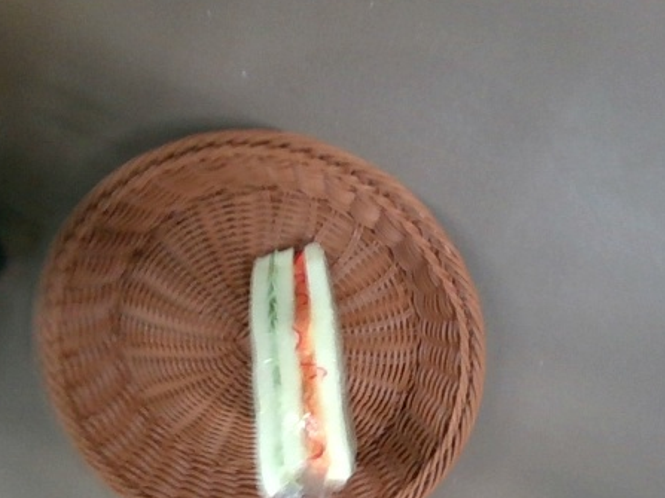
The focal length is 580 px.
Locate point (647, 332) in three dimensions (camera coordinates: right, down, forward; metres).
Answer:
(0.213, 0.057, 0.389)

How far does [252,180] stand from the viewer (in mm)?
364

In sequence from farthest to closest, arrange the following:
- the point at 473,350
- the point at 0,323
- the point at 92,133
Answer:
the point at 0,323
the point at 92,133
the point at 473,350

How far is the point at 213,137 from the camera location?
34.4 centimetres

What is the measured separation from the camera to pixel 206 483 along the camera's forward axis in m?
0.40

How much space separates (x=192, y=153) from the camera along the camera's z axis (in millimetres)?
347

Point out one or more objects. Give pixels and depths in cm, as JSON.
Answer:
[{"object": "basket", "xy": [81, 318], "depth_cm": 37.6}, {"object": "sandwich", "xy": [302, 378], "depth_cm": 30.4}]

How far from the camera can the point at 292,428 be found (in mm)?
292

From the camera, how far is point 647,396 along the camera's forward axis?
1.302 ft

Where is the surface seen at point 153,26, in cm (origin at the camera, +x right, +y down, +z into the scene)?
(-11.3, -14.1, 37.4)

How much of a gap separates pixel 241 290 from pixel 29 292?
16.2 centimetres

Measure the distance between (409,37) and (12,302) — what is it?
331 mm

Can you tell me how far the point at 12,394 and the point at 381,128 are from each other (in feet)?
1.11

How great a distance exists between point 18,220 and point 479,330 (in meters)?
0.32

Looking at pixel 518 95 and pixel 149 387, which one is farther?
pixel 149 387

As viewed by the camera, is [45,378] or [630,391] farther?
[630,391]

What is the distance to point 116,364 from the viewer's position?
0.39m

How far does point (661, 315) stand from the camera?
38.6cm
